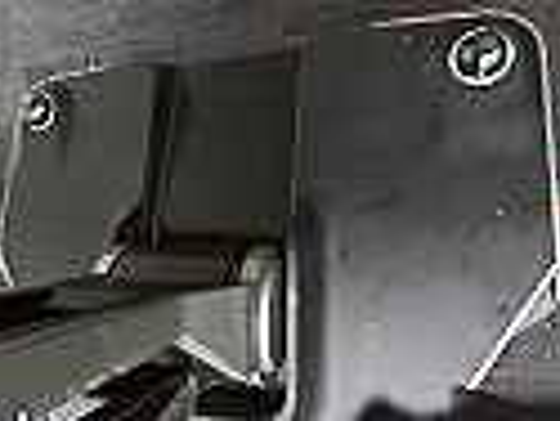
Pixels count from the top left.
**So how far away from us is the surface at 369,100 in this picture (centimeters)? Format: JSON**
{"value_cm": 41.0}

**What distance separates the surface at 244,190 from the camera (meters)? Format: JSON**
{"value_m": 0.459}

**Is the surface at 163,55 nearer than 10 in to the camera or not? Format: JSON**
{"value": false}

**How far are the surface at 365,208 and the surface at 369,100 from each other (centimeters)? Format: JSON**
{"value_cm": 11.3}

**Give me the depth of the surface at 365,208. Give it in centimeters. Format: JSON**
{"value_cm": 38.9}

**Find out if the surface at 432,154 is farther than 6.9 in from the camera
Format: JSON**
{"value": true}

